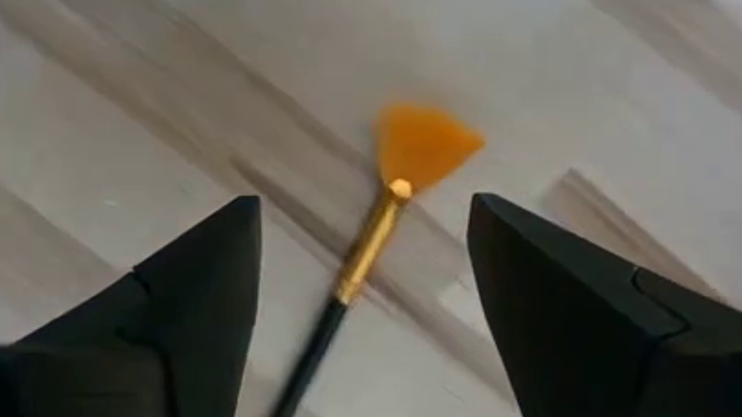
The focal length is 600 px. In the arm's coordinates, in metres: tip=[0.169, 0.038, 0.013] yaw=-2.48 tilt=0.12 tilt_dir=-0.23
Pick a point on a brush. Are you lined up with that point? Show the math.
Brush: pixel (428, 143)
Going straight down, the gripper lands at: (378, 178)
Error right in the picture ≈ 0.011 m
Error up in the picture ≈ 0.008 m
Picture right, in the arm's axes = (cos(yaw), sin(yaw)) = (cos(-2.48), sin(-2.48)) = (-0.789, -0.614)
Picture up, in the arm's axes = (-sin(yaw), cos(yaw)) = (0.614, -0.789)
Move = error right * picture right + error up * picture up = 0.011 * (-0.789, -0.614) + 0.008 * (0.614, -0.789) = (-0.004, -0.013) m
Goal = tip + move = (0.169, 0.038) + (-0.004, -0.013) = (0.165, 0.025) m
Distance to move = sqrt((-0.004)^2 + (-0.013)^2) = 0.014 m
Lined up (within 0.02 m)? 0.014 < 0.02, so yes
